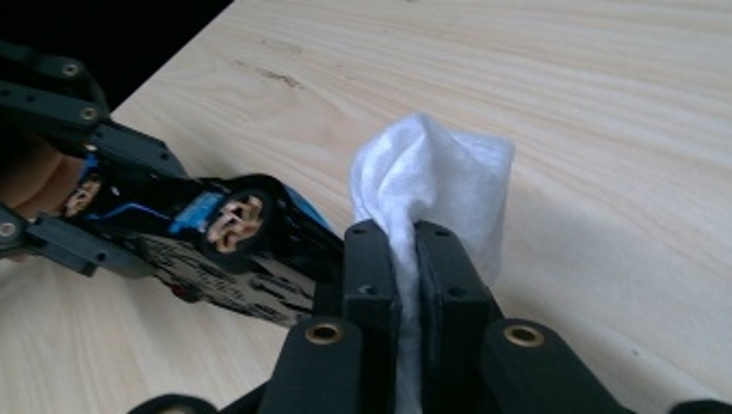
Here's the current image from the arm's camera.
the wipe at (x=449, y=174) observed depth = 10.5cm.
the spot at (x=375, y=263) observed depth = 8.3cm.
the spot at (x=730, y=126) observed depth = 14.7cm.
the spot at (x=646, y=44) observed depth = 18.2cm.
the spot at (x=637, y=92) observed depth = 17.0cm.
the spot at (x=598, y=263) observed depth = 13.9cm.
